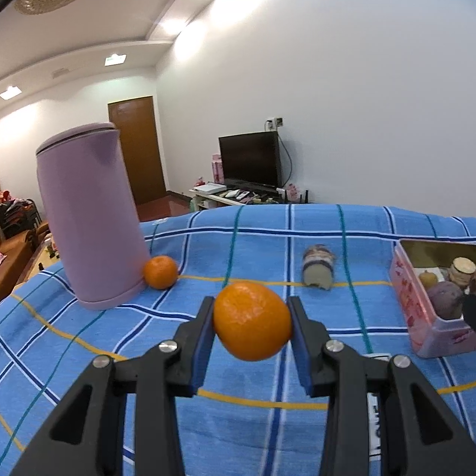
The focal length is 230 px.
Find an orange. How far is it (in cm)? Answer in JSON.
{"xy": [252, 321], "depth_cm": 9.2}
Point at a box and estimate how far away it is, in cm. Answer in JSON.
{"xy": [434, 337], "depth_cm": 13.5}
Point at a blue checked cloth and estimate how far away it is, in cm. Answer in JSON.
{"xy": [258, 420], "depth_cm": 12.7}
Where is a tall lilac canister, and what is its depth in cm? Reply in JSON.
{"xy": [89, 221], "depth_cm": 21.7}
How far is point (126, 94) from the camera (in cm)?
312.5
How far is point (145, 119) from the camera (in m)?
3.531
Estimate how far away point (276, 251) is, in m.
0.311
